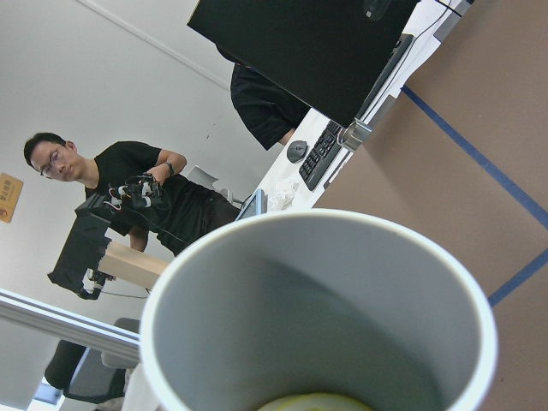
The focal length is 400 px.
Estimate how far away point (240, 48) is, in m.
0.621
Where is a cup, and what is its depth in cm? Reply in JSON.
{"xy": [284, 304], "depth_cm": 13.9}
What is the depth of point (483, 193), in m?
0.414
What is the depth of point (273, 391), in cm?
15.2
